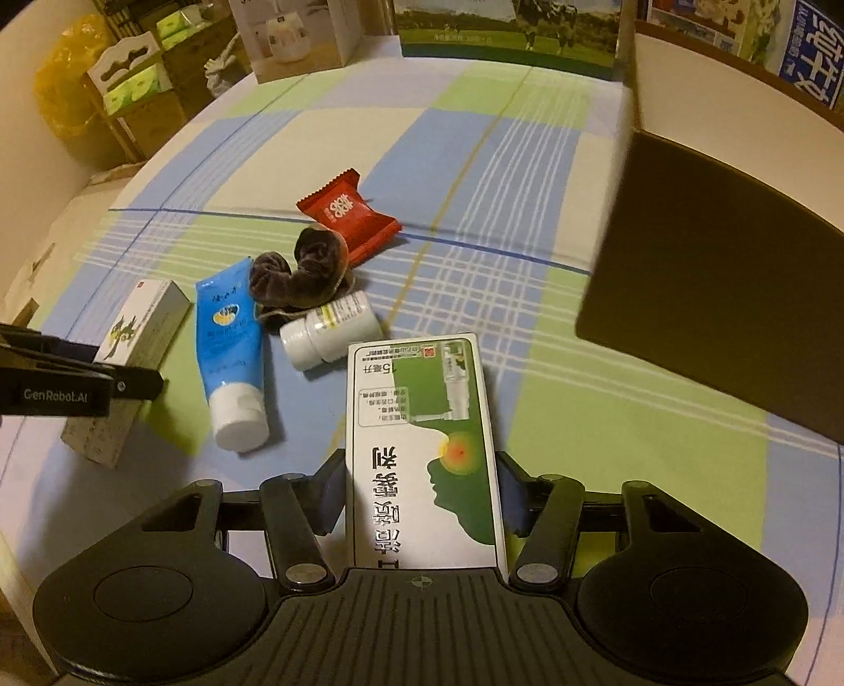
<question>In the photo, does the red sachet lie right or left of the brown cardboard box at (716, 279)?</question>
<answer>Left</answer>
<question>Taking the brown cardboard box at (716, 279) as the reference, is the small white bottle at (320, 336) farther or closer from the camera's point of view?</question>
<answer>Farther</answer>
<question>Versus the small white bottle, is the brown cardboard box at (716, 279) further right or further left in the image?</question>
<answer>Right</answer>
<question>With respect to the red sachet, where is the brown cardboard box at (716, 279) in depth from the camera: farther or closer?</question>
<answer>Closer</answer>
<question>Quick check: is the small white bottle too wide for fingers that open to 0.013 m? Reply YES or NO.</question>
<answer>YES</answer>
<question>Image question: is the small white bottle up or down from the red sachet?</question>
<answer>Down</answer>
